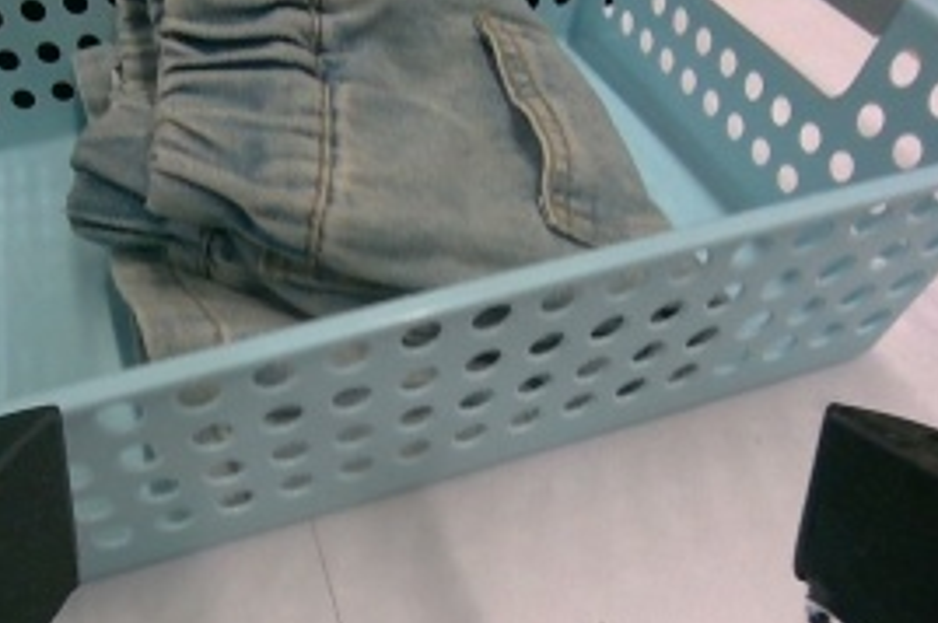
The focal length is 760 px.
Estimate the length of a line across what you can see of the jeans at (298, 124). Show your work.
Physical span ≈ 16.0 cm
Endpoints: (75, 182), (566, 56)
Apparent span = √((566 − 75)² + (182 − 56)²) = 507 px
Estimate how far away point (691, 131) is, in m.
0.283
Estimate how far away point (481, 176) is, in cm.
21.4
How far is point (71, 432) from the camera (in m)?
0.140
